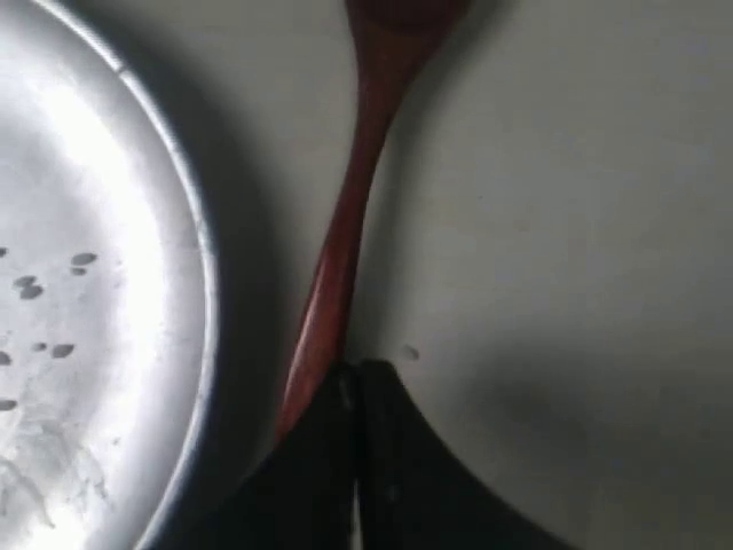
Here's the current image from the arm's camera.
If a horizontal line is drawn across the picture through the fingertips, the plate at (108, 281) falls above it.
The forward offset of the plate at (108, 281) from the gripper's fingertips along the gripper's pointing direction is 3.9 cm.
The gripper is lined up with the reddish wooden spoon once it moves 1.0 cm to the right and 7.4 cm up.
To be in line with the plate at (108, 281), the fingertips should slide 6.8 cm to the left.
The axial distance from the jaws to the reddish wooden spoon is 6.8 cm.
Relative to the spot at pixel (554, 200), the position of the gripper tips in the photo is lower.
